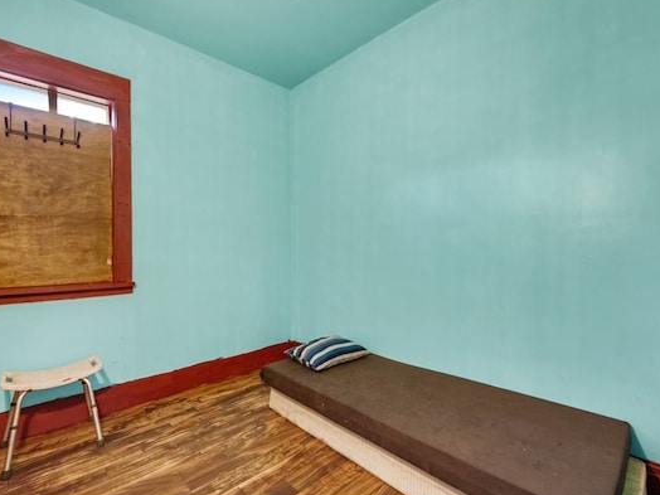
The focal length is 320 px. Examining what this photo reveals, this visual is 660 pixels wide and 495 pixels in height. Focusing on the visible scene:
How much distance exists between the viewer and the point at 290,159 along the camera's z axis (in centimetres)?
352

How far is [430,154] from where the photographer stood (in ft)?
7.95

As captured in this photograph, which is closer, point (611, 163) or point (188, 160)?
point (611, 163)

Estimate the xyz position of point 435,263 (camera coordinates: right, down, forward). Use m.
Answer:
(0.74, 0.12, 2.37)

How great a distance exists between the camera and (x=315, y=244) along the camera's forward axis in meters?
3.26

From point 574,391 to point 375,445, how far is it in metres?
1.12

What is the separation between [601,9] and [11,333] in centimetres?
383

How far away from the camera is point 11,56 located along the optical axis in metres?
1.91

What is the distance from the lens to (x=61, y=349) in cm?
207

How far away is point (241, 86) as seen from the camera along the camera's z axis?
10.2ft

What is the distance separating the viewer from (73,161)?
2.15m

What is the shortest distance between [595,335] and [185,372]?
9.19 ft

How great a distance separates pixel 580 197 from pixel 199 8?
272cm

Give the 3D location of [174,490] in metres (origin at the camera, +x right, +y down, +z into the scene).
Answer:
(-0.78, 1.21, 1.54)

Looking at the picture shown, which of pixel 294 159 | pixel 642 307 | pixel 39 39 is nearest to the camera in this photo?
pixel 642 307

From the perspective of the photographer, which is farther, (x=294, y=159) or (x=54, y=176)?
(x=294, y=159)

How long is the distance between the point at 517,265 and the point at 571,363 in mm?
587

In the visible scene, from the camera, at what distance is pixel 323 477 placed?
5.53 feet

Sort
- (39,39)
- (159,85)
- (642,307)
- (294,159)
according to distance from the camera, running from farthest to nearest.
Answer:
(294,159), (159,85), (39,39), (642,307)

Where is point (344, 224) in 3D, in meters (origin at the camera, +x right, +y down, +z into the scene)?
(0.12, -0.21, 2.99)

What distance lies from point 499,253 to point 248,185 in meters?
2.23

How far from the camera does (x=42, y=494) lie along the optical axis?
148 centimetres

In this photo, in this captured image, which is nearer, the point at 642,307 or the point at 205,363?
the point at 642,307
